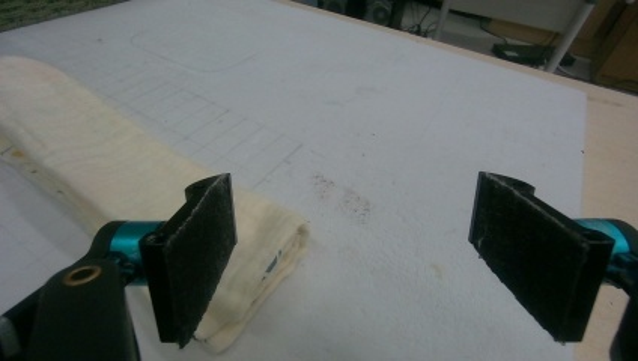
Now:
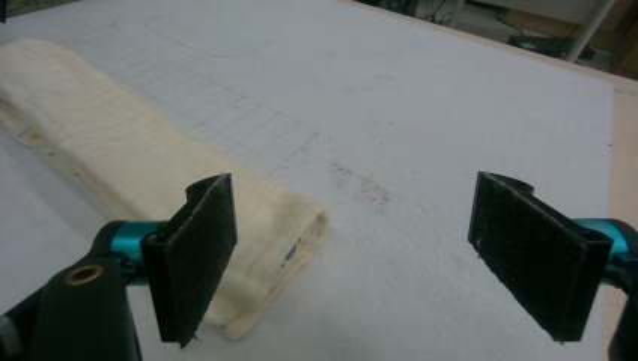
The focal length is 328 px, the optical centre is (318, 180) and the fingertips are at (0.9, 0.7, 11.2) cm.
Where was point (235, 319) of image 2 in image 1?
[218, 332]
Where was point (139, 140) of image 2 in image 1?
[123, 156]
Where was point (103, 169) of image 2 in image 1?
[86, 186]
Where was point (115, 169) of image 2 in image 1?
[98, 185]
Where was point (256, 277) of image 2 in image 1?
[238, 290]
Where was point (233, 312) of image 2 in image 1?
[216, 325]
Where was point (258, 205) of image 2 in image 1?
[240, 218]
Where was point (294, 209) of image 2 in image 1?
[276, 222]
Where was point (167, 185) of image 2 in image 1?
[151, 201]
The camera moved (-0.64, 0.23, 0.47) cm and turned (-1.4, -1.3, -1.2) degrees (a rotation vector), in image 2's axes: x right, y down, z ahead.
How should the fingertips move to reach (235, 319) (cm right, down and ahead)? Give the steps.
Same point in image 1: (218, 332)
Lens distortion: small
Without the rotation = (218, 332) rotated by (1.4, 1.3, 1.2) degrees = (224, 319)
Parallax in x = 224 − 235 = -11 px
Pixels from centre = 224 − 318 = -94 px
Depth = (focal length × move right − pixels from centre × move ahead) ÷ parallax = (328 × (-0.64) − (-94) × 0.47) ÷ (-11) = (-209.92 − (-44.18)) ÷ (-11) = -165.74 ÷ (-11) = 15.1 cm
Right of the camera = (x − centre x) × depth ÷ focal length = (235 − 318) × 15.1 ÷ 328 = -3.8 cm
Down from the camera = (y − centre y) × depth ÷ focal length = (319 − 180) × 15.1 ÷ 328 = 6.4 cm
From the fingertips = (right, down, depth) − fingertips = (-3.8, 6.4, 15.1) − (0.9, 0.7, 11.2) = (-4.7, 5.7, 3.9) cm
Would closing now pinch that exact spot? no
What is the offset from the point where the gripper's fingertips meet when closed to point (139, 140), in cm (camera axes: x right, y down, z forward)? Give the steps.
Same point in image 1: (123, 156)
Lens distortion: small
Without the rotation = (123, 156) rotated by (1.4, 1.3, 1.2) degrees = (133, 144)
Parallax in x = 133 − 139 = -6 px, too small to triangulate
Depth by eye ≈ 20.5 cm
Right of the camera = (x − centre x) × depth ÷ focal length = (139 − 318) × 20.5 ÷ 328 = -11.2 cm
Down from the camera = (y − centre y) × depth ÷ focal length = (140 − 180) × 20.5 ÷ 328 = -2.5 cm
From the fingertips = (right, down, depth) − fingertips = (-11.2, -2.5, 20.5) − (0.9, 0.7, 11.2) = (-12.1, -3.2, 9.3) cm
Would closing now pinch that exact spot? no
